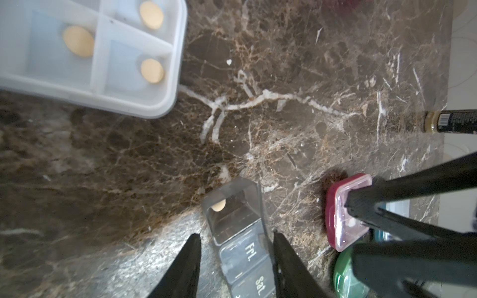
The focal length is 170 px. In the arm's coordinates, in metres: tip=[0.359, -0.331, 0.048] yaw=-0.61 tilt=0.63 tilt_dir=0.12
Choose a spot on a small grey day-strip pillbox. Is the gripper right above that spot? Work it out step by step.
Small grey day-strip pillbox: pixel (248, 254)
Going straight down, the gripper lands at: (226, 232)
Error right in the image: about 0.015 m
Error up in the image: about -0.016 m
Image right, in the arm's axes = (cos(yaw), sin(yaw)) = (cos(-0.61), sin(-0.61)) = (0.820, -0.573)
Image up, in the arm's axes = (-sin(yaw), cos(yaw)) = (0.573, 0.820)
Move = error right * image right + error up * image up = 0.015 * (0.820, -0.573) + (-0.016) * (0.573, 0.820) = (0.003, -0.022) m
New position = tip + move = (0.359, -0.331) + (0.003, -0.022) = (0.362, -0.353) m
Length of the move = sqrt(0.003^2 + (-0.022)^2) = 0.022 m
Lined up (within 0.02 m)? 0.022 >= 0.02, so no
